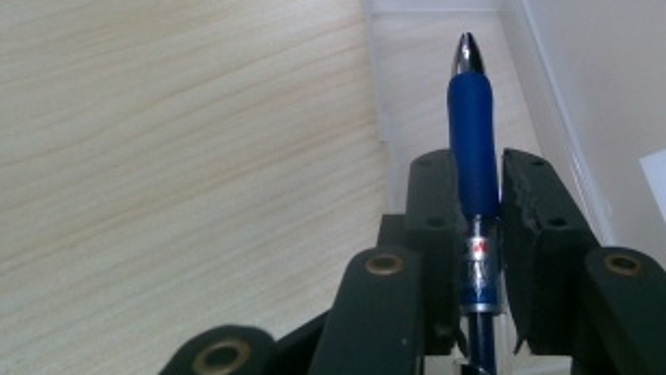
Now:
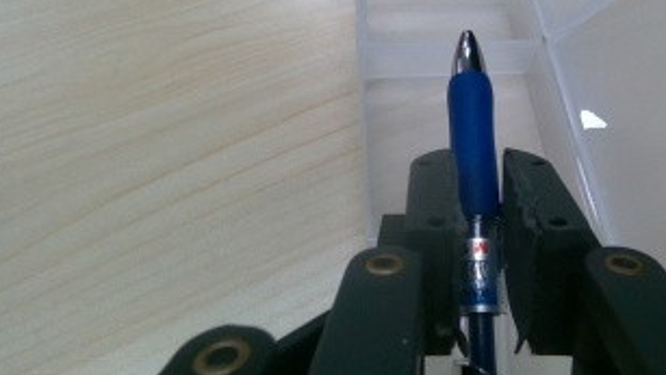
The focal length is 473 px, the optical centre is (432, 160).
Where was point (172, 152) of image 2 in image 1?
[213, 66]
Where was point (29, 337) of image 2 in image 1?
[111, 198]
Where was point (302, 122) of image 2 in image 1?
[319, 44]
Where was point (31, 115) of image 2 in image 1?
[89, 36]
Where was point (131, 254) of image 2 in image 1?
[187, 140]
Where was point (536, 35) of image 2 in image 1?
out of view
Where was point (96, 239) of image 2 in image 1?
[157, 129]
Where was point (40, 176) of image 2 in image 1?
[103, 82]
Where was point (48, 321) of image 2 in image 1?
[126, 188]
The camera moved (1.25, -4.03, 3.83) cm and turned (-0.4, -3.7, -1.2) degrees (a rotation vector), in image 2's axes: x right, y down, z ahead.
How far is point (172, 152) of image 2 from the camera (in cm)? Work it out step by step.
Match in image 1: (213, 66)
Lens distortion: small
Without the rotation = (213, 66) rotated by (0.4, 3.7, 1.2) degrees = (251, 61)
Parallax in y = 61 - 152 = -91 px
Pixels from centre = 61 - 160 = -99 px
Depth = (focal length * move down - pixels from centre * move ahead) / parallax = (473 * (-4.03) - (-99) * 3.83) / (-91) = (-1906.19 - (-379.17)) / (-91) = -1527.02 / (-91) = 16.8 cm
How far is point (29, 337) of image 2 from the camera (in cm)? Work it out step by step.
Match in image 1: (111, 198)
Lens distortion: small
Without the rotation = (111, 198) rotated by (0.4, 3.7, 1.2) degrees = (153, 187)
Parallax in y = 187 - 337 = -150 px
Pixels from centre = 187 - 160 = 27 px
Depth = (focal length * move down - pixels from centre * move ahead) / parallax = (473 * (-4.03) - 27 * 3.83) / (-150) = (-1906.19 - 103.41) / (-150) = -2009.6 / (-150) = 13.4 cm
